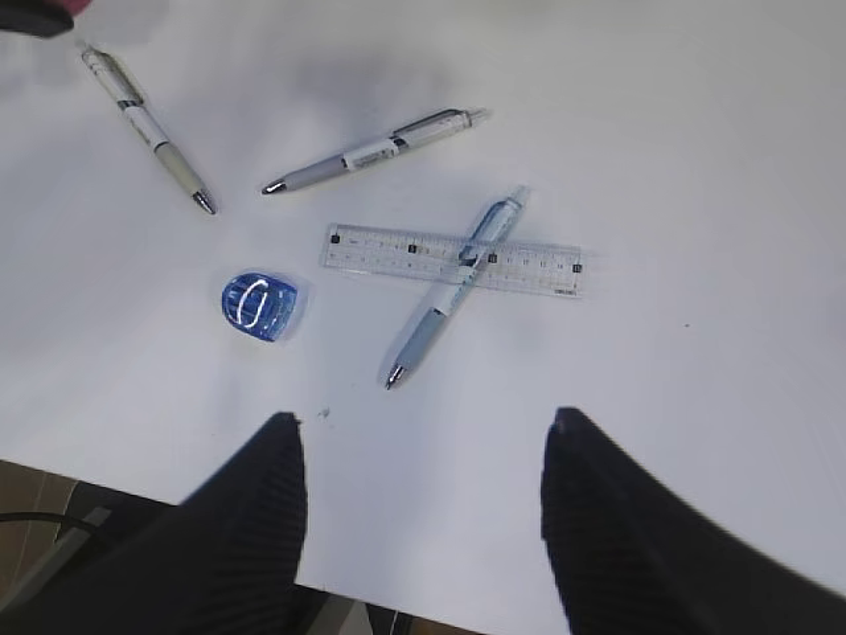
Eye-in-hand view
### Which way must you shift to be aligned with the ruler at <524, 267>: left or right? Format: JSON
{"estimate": "right"}

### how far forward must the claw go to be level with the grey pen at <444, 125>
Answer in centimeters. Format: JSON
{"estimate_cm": 31.3}

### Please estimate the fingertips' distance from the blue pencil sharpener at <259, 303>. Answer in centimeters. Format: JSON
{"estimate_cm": 28.0}

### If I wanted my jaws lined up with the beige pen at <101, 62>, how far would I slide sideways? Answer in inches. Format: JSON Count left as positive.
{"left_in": 7.8}

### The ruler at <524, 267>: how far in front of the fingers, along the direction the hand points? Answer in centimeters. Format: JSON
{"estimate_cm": 26.3}

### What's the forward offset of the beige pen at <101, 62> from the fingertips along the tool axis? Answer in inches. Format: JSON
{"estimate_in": 13.8}

